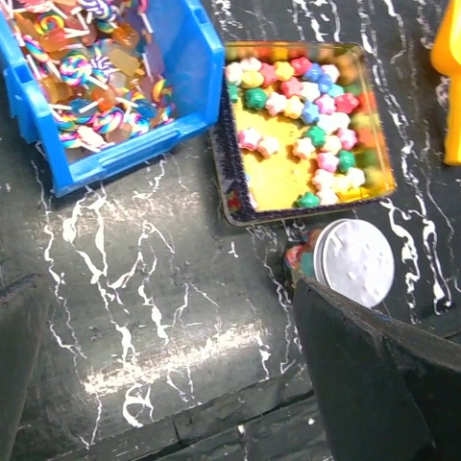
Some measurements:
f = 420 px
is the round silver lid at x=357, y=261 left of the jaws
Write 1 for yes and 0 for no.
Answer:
0
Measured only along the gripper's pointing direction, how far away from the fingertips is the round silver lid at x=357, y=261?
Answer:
14.1 cm
